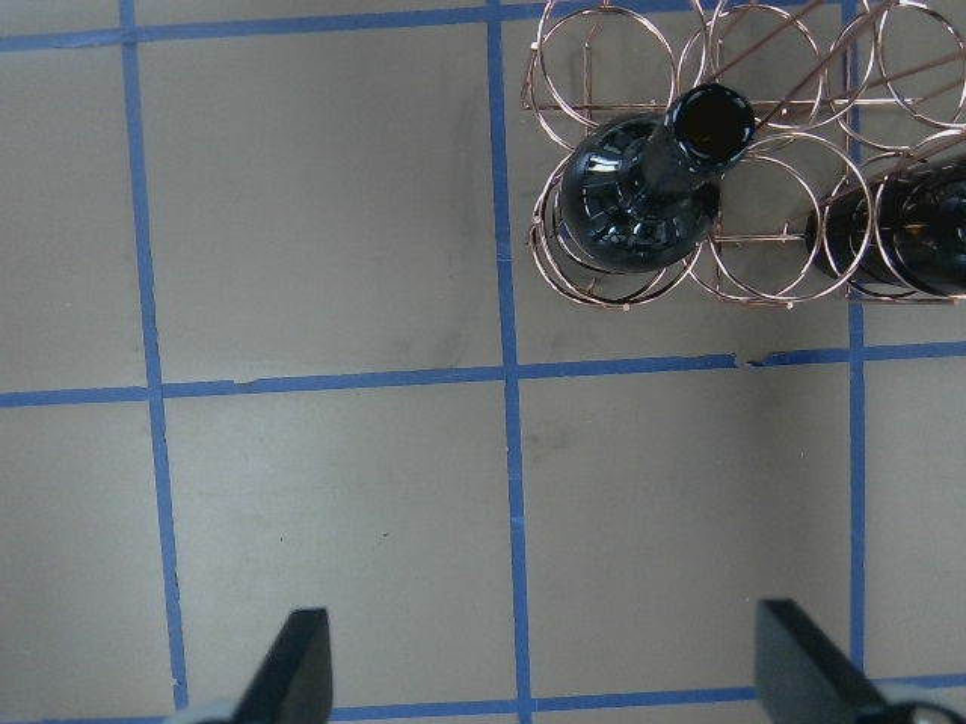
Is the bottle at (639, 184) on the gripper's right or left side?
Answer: The lateral correction needed for the bottle at (639, 184) is to the right.
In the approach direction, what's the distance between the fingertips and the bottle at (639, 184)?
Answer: The gripper's remaining advance to be level with the bottle at (639, 184) is 12.5 centimetres.
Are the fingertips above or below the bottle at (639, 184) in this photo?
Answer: In the photo, the fingertips are below the bottle at (639, 184).
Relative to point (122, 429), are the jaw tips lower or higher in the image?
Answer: In the image, the jaw tips appear lower than point (122, 429).
